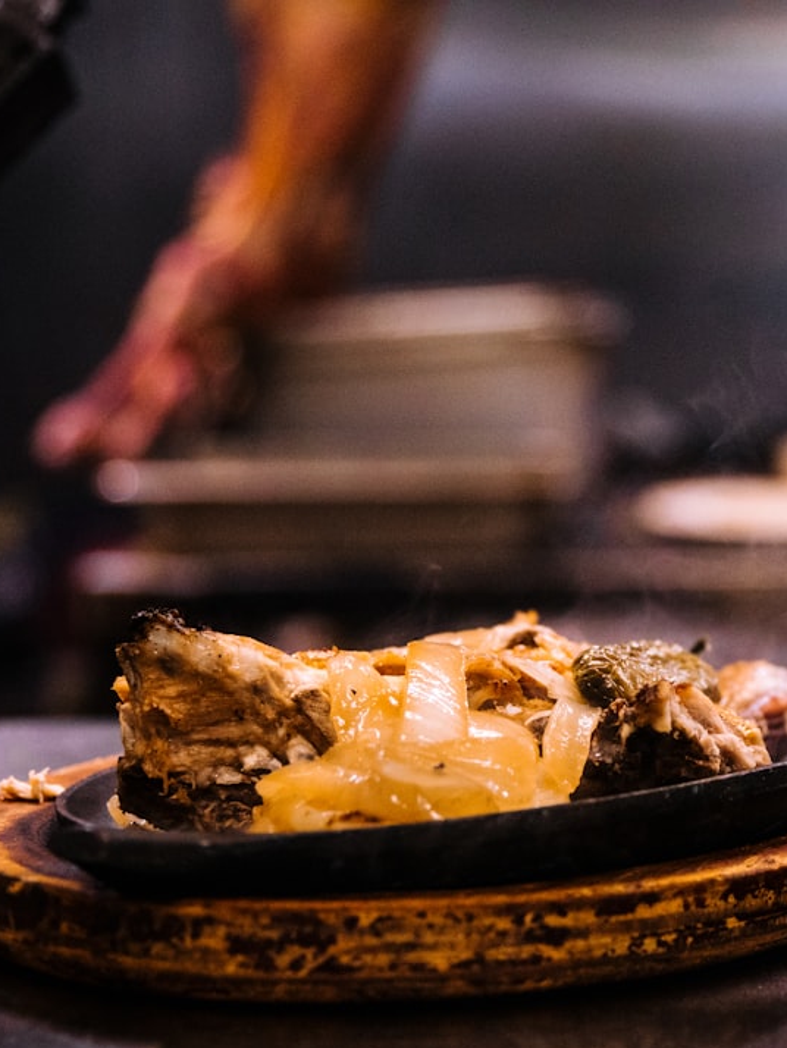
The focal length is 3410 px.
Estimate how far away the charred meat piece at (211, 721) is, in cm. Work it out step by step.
Opposite edges: (119, 721), (333, 722)
Actual size ≈ 6.0 cm
Size in pixels = √((333 − 119)² + (722 − 721)²) = 214 px
Distance = focal length × actual size / size in pixels = 3410 × 6.0 / 214 = 95.6 cm
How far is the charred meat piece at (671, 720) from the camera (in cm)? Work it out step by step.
Opposite edges: (586, 758), (770, 758)
Actual size ≈ 5.2 cm
Size in pixels = 770 − 586 = 184 px
Distance = focal length × actual size / size in pixels = 3410 × 5.2 / 184 = 96.4 cm
